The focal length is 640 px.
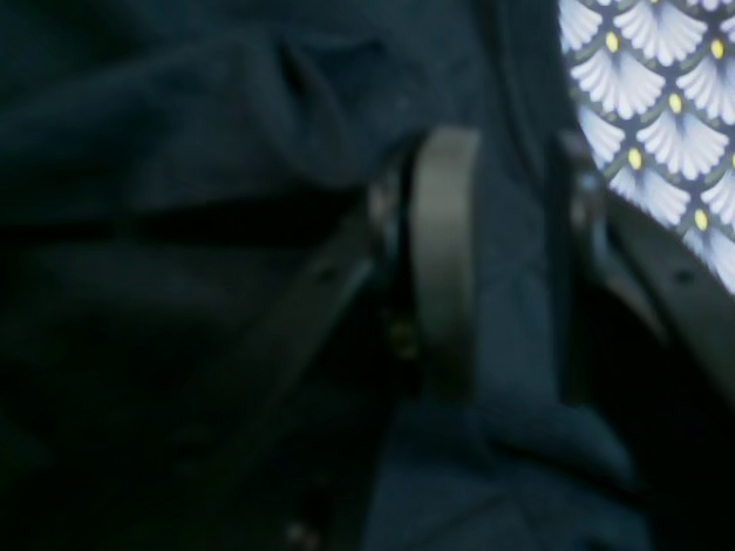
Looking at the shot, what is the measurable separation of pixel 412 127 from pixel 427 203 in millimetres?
83

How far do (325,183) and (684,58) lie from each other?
0.135 m

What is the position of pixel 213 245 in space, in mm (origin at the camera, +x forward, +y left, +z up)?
(152, 32, 7)

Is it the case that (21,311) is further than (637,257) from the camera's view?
Yes

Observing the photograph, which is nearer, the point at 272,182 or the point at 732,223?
the point at 272,182

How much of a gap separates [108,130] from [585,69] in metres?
0.134

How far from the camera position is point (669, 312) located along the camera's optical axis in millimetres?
70

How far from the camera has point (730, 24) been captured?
0.194 metres

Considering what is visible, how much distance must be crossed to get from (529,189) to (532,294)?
31 millimetres

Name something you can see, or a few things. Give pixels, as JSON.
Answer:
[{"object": "black cloth", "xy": [49, 95]}]

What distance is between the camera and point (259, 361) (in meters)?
0.073

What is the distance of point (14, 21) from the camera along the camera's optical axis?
16.8 cm

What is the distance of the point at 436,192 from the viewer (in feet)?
0.316

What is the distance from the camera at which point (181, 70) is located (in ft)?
0.464

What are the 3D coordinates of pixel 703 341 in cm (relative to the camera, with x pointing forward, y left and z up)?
(6.5, -3.7, -0.7)

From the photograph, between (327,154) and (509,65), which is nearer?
(327,154)

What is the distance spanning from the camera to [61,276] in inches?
5.98

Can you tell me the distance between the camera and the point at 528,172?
0.179m
